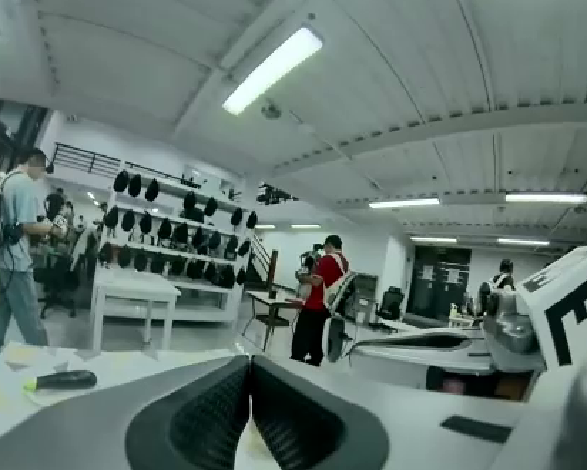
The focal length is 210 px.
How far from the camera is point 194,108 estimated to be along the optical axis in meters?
2.16

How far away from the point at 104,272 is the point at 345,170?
3483 mm

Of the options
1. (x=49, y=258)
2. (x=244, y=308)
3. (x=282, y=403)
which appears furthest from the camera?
(x=244, y=308)

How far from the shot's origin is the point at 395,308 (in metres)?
4.77

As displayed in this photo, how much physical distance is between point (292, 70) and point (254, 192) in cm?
218.7

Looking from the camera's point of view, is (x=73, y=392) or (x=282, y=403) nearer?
(x=282, y=403)

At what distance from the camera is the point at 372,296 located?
16.127 ft

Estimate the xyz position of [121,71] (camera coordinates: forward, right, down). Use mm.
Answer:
(1614, -1786, -1902)

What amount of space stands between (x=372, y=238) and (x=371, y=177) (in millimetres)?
1951

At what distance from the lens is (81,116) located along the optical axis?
72.69 inches

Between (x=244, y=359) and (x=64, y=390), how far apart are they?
0.49m

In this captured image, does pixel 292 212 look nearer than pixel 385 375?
No

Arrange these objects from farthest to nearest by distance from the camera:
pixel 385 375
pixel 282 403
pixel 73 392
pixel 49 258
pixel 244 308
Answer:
pixel 244 308
pixel 49 258
pixel 73 392
pixel 385 375
pixel 282 403

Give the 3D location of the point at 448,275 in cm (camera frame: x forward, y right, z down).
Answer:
(488.2, 382.6, 92.0)

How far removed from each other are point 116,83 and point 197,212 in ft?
6.50

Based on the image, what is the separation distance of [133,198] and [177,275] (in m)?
1.09

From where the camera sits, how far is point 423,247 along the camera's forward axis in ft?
17.81

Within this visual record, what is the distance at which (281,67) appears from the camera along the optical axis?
4.573 ft

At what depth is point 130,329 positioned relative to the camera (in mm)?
1797

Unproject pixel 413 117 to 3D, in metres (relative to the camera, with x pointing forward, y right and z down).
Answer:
(2.119, 1.324, -1.250)

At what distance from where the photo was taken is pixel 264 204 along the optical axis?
5089 millimetres

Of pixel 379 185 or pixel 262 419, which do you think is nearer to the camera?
pixel 262 419

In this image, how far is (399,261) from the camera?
520.8 cm
